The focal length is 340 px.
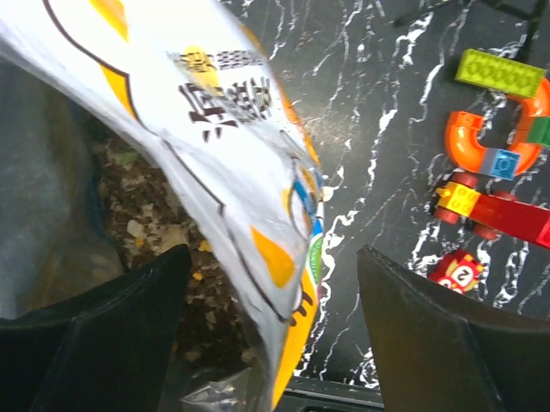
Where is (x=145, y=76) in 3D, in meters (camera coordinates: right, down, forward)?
(-0.039, -0.040, 0.101)

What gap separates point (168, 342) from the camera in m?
0.119

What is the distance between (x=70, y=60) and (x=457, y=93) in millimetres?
423

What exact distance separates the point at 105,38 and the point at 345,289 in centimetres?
40.4

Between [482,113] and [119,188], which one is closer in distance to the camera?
[119,188]

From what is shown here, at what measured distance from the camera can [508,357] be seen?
52 mm

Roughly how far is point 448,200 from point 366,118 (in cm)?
14.0

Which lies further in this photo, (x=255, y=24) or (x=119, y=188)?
(x=255, y=24)

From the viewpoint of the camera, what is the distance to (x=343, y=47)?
1.201 ft

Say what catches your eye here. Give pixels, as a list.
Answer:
- kibble [162,246]

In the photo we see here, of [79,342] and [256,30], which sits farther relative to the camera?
[256,30]

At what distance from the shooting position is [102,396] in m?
0.075

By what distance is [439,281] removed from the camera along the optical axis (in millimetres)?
439

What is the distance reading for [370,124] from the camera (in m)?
0.391

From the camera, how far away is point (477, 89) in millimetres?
400

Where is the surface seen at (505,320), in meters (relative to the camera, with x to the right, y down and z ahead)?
(0.049, 0.024, 0.071)

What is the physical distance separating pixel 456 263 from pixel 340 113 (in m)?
0.247

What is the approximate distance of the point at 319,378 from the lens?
0.469m
